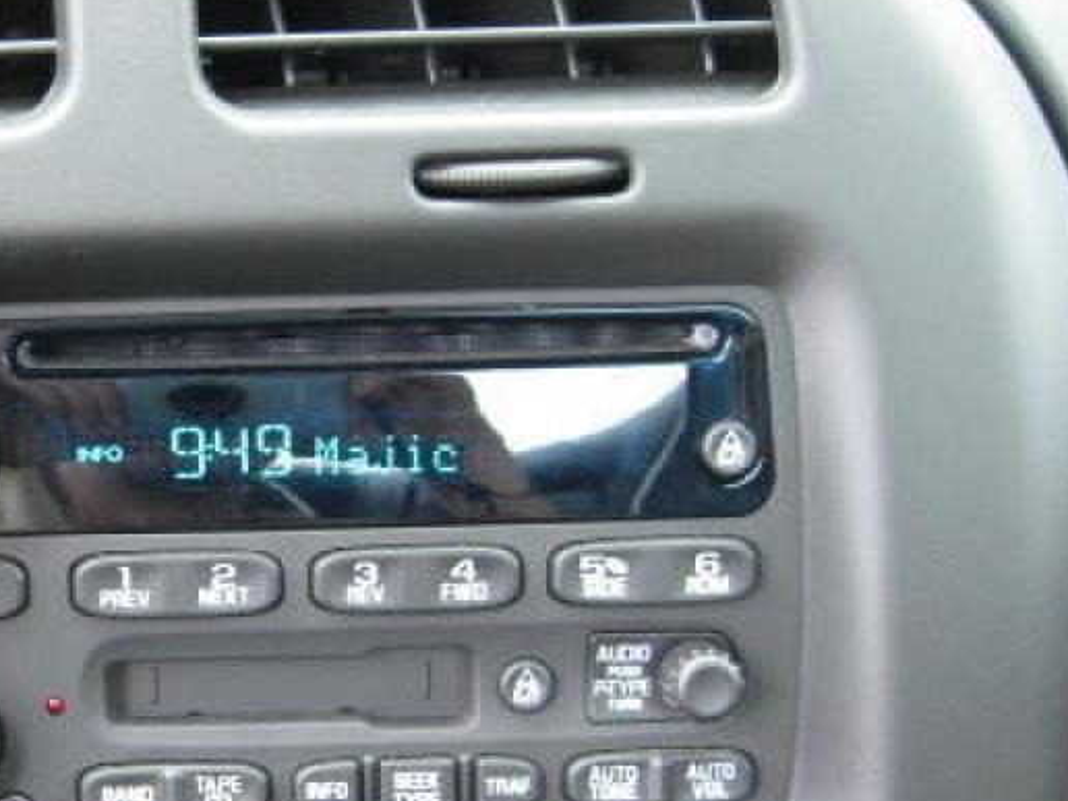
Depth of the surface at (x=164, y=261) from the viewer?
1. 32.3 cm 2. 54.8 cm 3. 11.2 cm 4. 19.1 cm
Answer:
2
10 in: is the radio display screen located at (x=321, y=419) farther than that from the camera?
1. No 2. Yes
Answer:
2
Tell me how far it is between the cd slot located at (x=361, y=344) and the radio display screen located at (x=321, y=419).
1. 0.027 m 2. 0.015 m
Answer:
2
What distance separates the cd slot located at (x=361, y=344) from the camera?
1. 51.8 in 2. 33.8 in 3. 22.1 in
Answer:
3
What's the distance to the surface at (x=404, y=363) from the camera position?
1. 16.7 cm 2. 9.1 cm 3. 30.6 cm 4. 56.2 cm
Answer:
4
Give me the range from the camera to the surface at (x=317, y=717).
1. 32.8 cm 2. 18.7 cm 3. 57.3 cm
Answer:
3
